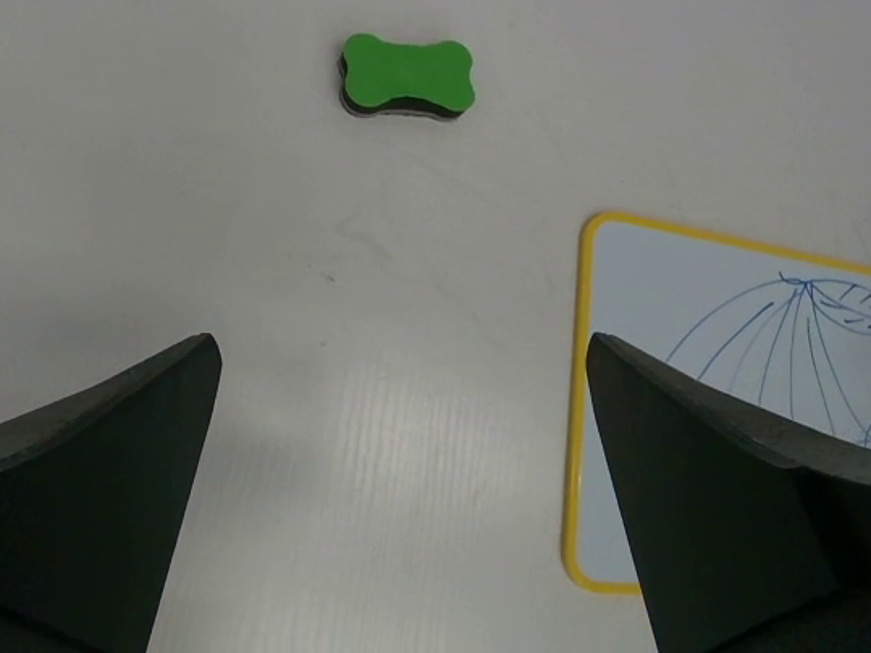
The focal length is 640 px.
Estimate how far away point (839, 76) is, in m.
0.452
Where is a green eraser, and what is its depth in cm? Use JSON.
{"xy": [388, 78], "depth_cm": 33.3}
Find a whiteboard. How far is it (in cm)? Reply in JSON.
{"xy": [808, 337], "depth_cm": 40.3}
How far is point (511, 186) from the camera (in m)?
0.360
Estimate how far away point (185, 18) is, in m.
0.323
